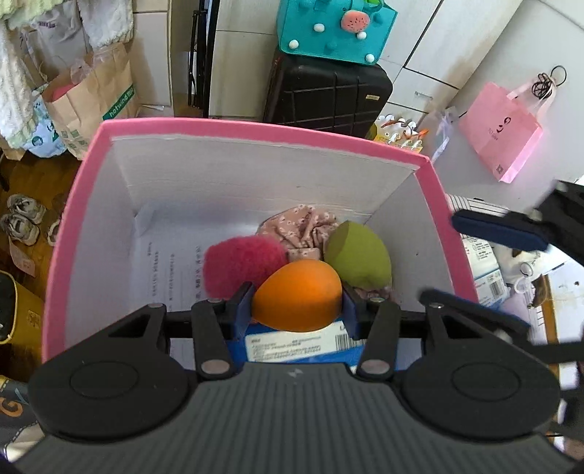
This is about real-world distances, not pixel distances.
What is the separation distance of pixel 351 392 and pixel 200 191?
6.33 inches

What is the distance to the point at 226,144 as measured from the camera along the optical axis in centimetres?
14.3

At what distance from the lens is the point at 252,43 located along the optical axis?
2.388ft

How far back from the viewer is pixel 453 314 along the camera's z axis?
0.085 meters

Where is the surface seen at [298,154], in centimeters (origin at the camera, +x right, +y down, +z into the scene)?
(0.3, -4.1, 15.6)

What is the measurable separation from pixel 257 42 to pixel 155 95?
0.513 meters

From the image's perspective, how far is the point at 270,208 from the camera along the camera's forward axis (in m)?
0.204

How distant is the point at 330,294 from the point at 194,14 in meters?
1.109

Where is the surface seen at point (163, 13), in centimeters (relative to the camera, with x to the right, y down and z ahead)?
(-44.0, -71.8, 63.4)

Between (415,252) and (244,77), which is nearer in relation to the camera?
(415,252)

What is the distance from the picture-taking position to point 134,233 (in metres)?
0.186

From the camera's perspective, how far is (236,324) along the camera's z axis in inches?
4.07

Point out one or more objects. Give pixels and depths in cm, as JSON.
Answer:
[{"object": "brown paper bag", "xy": [91, 98], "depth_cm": 55.9}, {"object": "pink paper bag", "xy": [500, 134], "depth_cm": 70.7}, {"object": "teal bag", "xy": [332, 28], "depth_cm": 55.8}, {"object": "pink box", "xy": [255, 127], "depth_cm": 13.7}, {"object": "fuzzy red puff", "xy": [242, 264], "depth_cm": 16.0}, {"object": "orange sponge", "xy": [298, 295], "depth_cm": 13.0}]

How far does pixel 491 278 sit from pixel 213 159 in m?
0.317

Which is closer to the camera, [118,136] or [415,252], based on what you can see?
[118,136]

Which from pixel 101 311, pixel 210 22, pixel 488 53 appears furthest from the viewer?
pixel 488 53

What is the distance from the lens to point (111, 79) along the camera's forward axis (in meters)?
0.611

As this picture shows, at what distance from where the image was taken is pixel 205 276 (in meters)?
0.169
